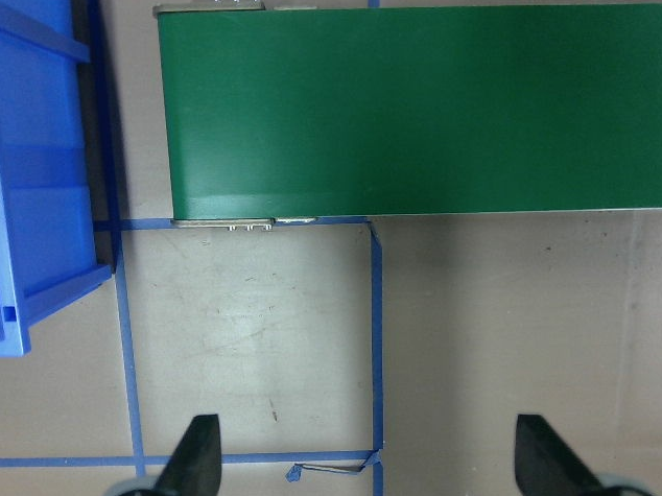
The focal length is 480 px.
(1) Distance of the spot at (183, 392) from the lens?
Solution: 476 mm
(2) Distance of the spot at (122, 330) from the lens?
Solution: 466 mm
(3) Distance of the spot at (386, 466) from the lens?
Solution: 489 mm
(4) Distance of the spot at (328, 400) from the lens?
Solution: 477 mm
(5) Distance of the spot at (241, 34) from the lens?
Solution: 355 mm
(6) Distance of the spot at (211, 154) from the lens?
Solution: 371 mm
